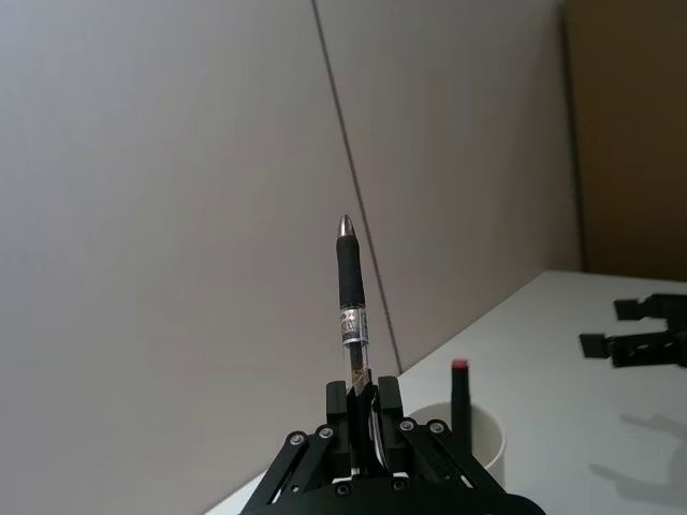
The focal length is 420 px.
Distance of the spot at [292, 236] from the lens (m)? About 0.55 meters
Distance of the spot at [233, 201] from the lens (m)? About 0.50 meters
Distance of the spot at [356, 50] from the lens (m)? About 0.58 meters
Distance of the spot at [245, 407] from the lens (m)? About 0.54 meters
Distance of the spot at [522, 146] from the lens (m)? About 0.85 meters
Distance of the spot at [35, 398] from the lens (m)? About 0.40 meters
